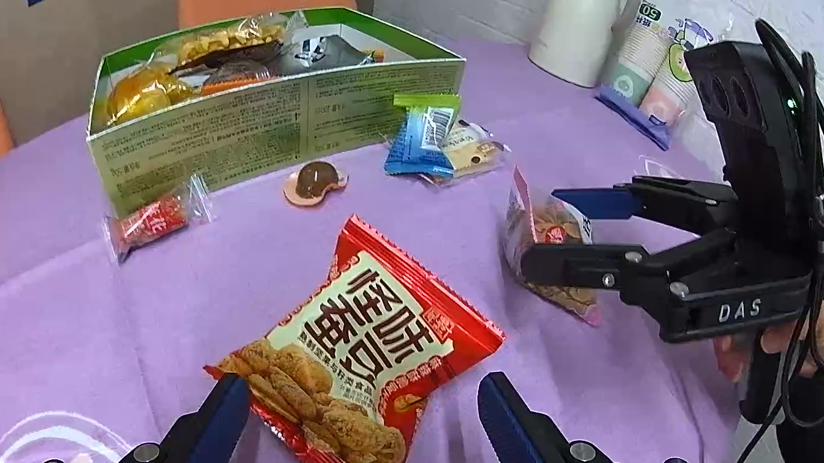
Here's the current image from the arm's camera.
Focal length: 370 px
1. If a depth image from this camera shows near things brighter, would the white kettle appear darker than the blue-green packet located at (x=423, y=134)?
yes
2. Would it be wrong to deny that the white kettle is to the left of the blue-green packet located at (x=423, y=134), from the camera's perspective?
no
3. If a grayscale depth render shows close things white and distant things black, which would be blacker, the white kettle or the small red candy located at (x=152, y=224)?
the white kettle
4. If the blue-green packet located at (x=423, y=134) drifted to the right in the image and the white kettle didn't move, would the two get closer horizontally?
yes
